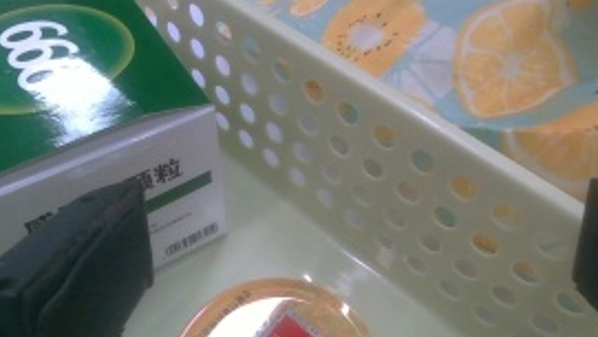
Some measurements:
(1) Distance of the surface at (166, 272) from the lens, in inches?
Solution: 8 in
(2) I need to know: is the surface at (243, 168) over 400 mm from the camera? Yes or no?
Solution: no
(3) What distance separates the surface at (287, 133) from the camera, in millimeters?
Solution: 190 mm
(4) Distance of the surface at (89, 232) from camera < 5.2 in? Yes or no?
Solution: yes
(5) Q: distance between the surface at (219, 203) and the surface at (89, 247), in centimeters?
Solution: 11 cm
